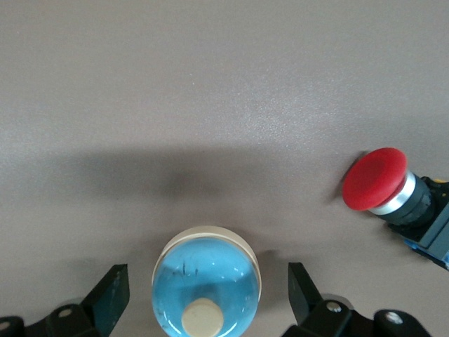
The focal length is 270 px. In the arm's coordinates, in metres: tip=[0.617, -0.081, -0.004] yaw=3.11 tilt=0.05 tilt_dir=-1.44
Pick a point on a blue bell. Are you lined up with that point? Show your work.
Blue bell: at (205, 286)
Going straight down, the gripper lands at: (208, 268)
Gap right in the image ≈ 0.001 m
Gap up in the image ≈ 0.004 m
Image right, in the arm's axes = (cos(yaw), sin(yaw)) = (cos(3.11), sin(3.11)) = (-1.000, 0.032)
Image up, in the arm's axes = (-sin(yaw), cos(yaw)) = (-0.032, -1.000)
Move = gap right * image right + gap up * image up = 0.001 * (-1.000, 0.032) + 0.004 * (-0.032, -1.000) = (-0.001, -0.004) m
Goal = tip + move = (0.617, -0.081) + (-0.001, -0.004) = (0.616, -0.085) m
Length of the move = sqrt((-0.001)^2 + (-0.004)^2) = 0.004 m
Lined up (within 0.02 m)? 0.004 < 0.02, so yes
